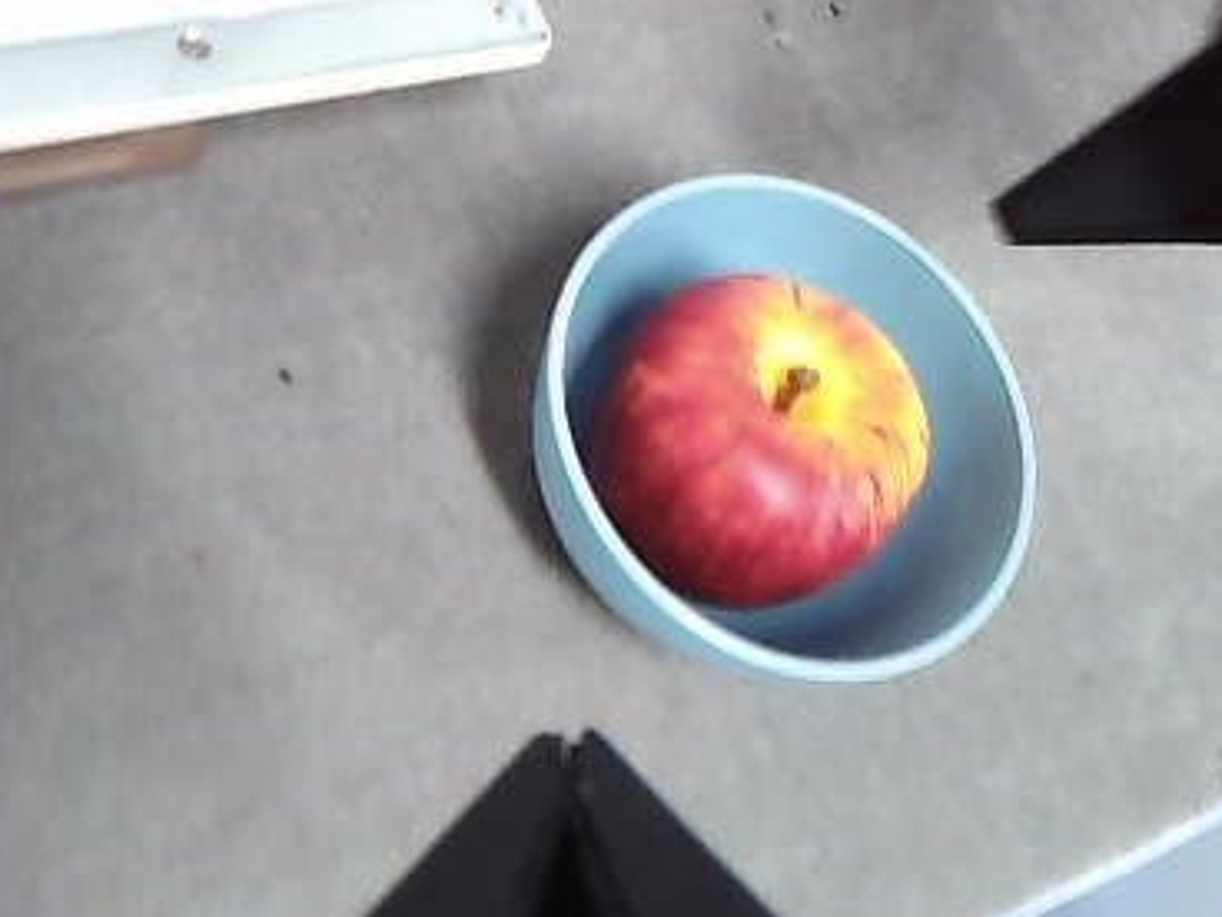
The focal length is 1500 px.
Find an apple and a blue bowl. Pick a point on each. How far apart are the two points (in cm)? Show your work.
Apple: pixel (758, 433), depth ≈ 32.3 cm
Blue bowl: pixel (934, 583), depth ≈ 34.3 cm
Gap across the image ≈ 5.4 cm
Depth gap = 34.3 - 32.3 = 2.0 cm
Distance = √(gap across the image² + depth gap²) = √(5.4² + 2.0²) = 5.8 cm
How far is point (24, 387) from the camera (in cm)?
32.9
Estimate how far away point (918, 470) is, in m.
0.342
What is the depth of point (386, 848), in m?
0.320
